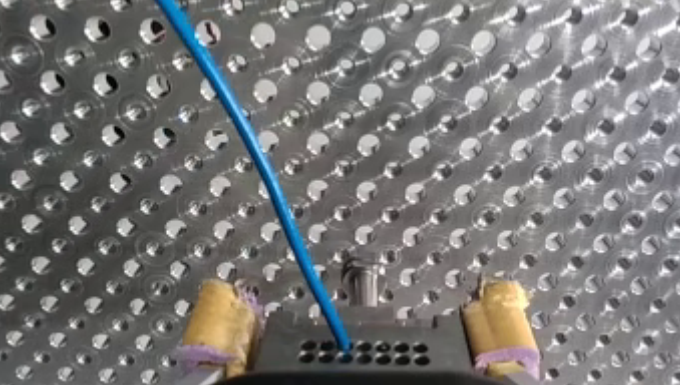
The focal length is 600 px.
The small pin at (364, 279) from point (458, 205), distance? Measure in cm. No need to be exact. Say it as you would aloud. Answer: Five centimetres
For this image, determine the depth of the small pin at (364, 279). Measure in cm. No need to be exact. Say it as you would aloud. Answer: Twenty-five centimetres
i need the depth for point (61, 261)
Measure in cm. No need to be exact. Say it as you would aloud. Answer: Twenty-six centimetres
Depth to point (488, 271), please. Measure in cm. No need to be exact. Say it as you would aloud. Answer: Twenty-six centimetres
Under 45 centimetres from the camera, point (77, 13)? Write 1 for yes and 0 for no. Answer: 1
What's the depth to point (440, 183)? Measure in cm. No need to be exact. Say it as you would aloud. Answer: Twenty-four centimetres
